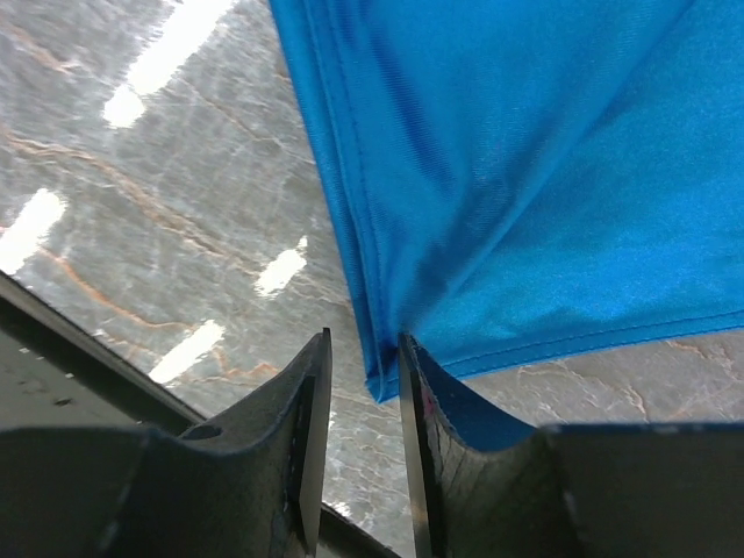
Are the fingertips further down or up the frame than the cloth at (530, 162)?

down

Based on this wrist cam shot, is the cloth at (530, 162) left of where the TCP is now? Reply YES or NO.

NO

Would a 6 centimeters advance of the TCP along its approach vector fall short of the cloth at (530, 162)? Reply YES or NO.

NO

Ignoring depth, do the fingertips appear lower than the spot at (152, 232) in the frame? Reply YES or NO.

YES

